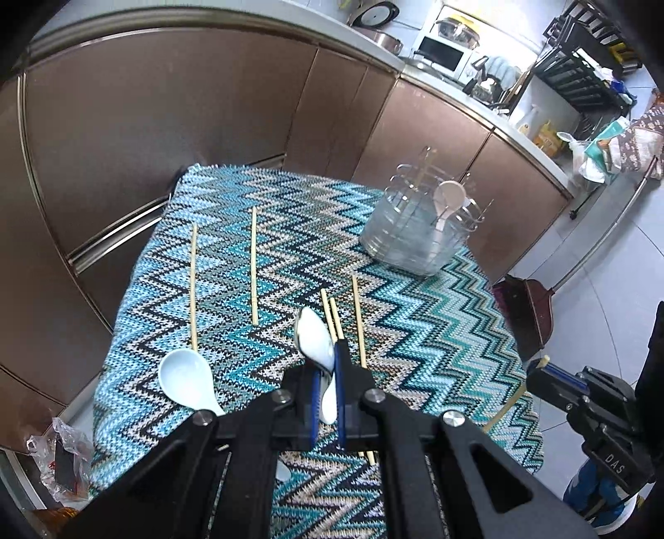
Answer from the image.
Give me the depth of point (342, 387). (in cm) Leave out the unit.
8.6
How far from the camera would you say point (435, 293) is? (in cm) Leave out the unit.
37.3
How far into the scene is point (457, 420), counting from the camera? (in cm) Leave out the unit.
6.2
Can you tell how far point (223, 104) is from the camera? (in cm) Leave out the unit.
33.7
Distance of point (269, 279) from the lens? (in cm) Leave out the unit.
29.5
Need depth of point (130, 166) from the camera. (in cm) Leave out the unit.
26.7
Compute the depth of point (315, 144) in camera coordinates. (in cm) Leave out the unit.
70.6
